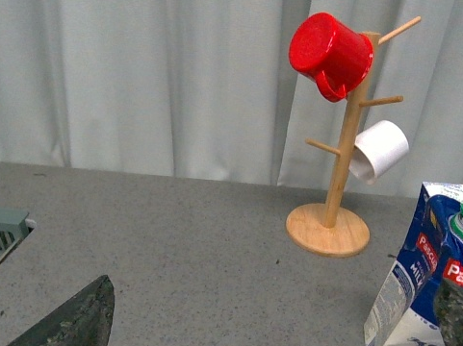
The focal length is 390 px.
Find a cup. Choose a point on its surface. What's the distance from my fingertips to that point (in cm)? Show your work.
Where the fingertips would meet: pixel (274, 290), depth ≈ 10.2 cm
Cup: pixel (333, 55), depth ≈ 40.1 cm
Forward = object depth - fingertip depth = 40.1 - 10.2 = 29.9 cm
Right of the fingertips ≈ 9.2 cm
Down from the fingertips ≈ -19.2 cm
Distance = √(forward² + right² + down²) = √(29.9² + 9.2² + (-19.2)²) = 36.7 cm
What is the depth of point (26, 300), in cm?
45.8
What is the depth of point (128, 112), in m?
0.673
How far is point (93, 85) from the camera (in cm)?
65.3
